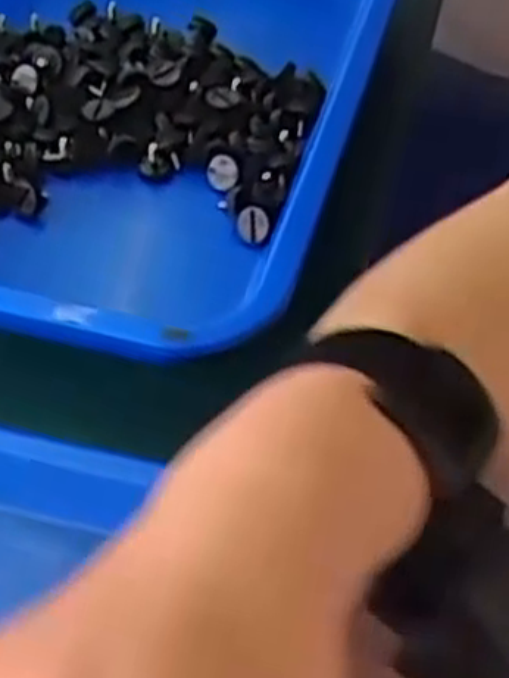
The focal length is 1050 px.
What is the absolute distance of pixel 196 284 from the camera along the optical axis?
1.609 ft

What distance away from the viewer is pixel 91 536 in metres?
0.381

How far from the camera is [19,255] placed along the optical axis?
1.597ft

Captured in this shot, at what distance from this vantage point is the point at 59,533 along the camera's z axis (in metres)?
0.383

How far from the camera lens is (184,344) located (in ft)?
1.272

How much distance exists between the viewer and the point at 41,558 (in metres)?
0.384

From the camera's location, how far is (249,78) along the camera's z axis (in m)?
0.553

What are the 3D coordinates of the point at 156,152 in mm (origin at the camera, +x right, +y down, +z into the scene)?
(-48, -90, 511)

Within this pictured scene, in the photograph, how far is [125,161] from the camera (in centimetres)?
51.0

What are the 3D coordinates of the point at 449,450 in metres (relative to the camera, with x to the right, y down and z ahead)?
(0.048, 0.028, 0.264)

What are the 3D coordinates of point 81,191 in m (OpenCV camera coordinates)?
(-0.083, -0.070, 0.505)

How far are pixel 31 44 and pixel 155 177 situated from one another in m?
0.121

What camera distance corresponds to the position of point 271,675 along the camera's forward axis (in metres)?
0.211
